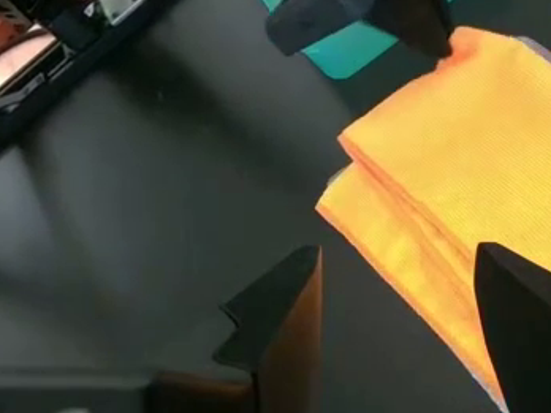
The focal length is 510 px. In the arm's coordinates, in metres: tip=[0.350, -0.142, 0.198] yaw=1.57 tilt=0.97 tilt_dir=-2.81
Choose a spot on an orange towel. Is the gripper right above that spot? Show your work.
Orange towel: pixel (505, 159)
Going straight down, the gripper lands at: (528, 391)
Offset right in the image ≈ 0.012 m, ignoring height (the point only appears left of the landing spot because of the viewpoint)
Offset up in the image ≈ 0.123 m
Image right, in the arm's axes = (cos(yaw), sin(yaw)) = (cos(1.57), sin(1.57)) = (0.001, 1.000)
Image up, in the arm's axes = (-sin(yaw), cos(yaw)) = (-1.000, 0.001)
Move = offset right * image right + offset up * image up = 0.012 * (0.001, 1.000) + 0.123 * (-1.000, 0.001) = (-0.123, 0.012) m
Target = tip + move = (0.350, -0.142) + (-0.123, 0.012) = (0.227, -0.130) m
Length of the move = sqrt((-0.123)^2 + 0.012^2) = 0.124 m
Lined up (within 0.02 m)? 0.124 >= 0.02, so no
